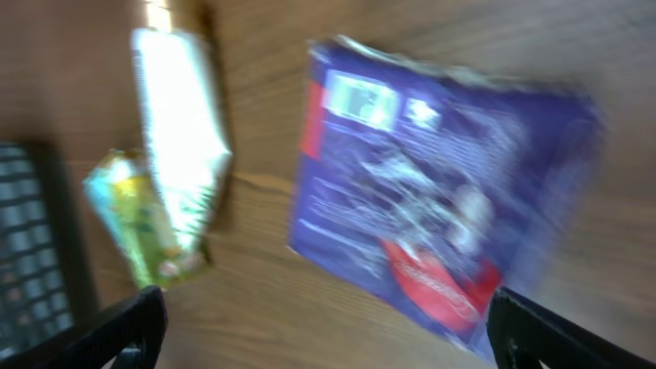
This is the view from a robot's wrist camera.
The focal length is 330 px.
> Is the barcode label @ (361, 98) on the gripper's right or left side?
Right.
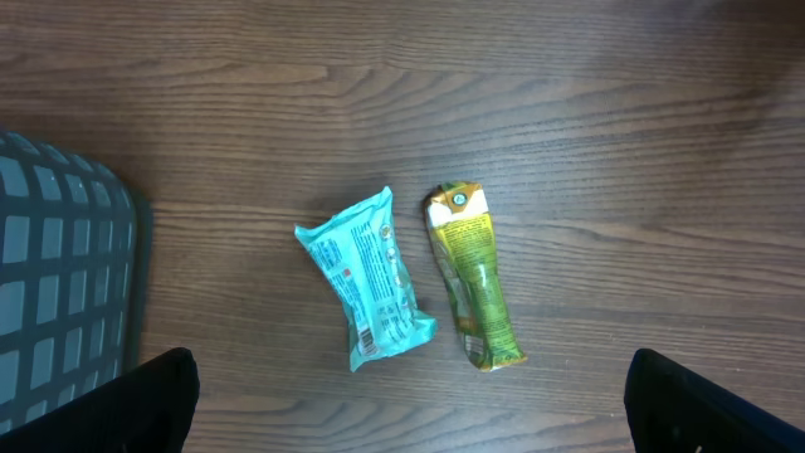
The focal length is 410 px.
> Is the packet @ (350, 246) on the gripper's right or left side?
Left.
